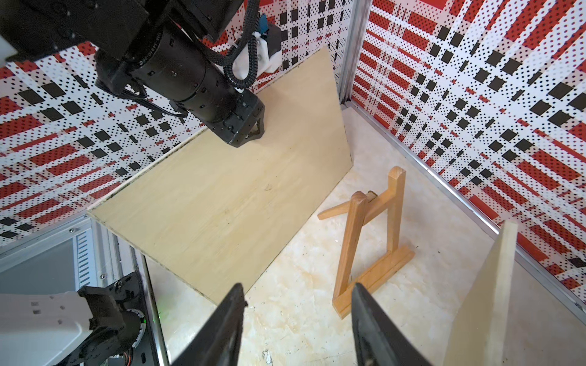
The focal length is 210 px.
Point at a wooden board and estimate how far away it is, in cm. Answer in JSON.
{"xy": [210, 211], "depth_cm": 31.6}
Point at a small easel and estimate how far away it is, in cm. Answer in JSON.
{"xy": [365, 206], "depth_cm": 27.9}
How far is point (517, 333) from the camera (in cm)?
39.3
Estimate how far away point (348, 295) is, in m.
0.40
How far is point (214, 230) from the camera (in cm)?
33.2
